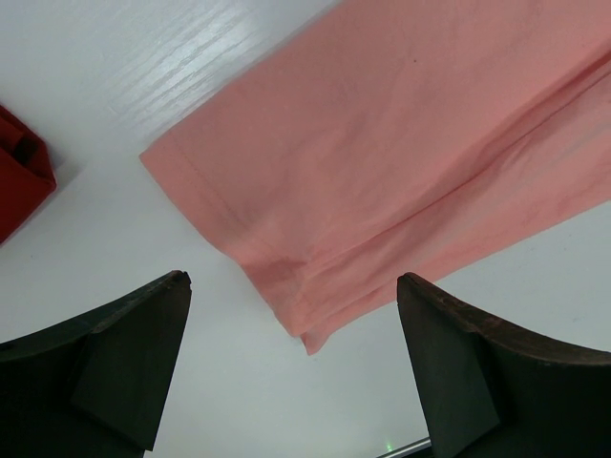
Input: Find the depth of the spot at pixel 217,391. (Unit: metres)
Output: 0.323
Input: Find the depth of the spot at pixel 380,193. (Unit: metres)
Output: 0.228
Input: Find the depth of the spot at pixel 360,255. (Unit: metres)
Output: 0.249
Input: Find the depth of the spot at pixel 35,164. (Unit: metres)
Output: 0.201
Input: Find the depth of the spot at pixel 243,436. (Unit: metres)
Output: 0.357
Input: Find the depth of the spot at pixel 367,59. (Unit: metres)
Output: 0.194
